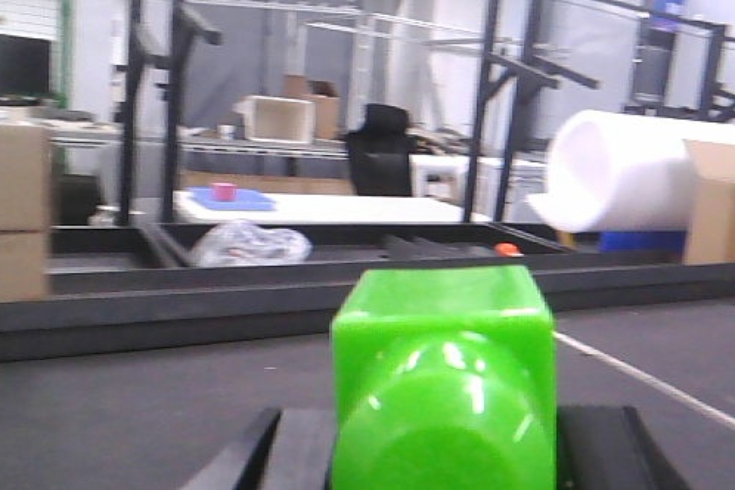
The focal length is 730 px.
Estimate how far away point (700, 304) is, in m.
1.55
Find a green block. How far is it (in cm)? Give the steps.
Position in the image: (442, 353)
Endpoints: (332, 459), (556, 446)
Size in the image = sqrt((556 - 332)^2 + (459 - 446)^2) = 224 px
Real size ≈ 3.1 cm
Distance = focal length * real size / size in the image = 730 * 3.1 / 224 = 10.1 cm
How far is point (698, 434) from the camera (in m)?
0.92
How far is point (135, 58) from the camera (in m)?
1.85
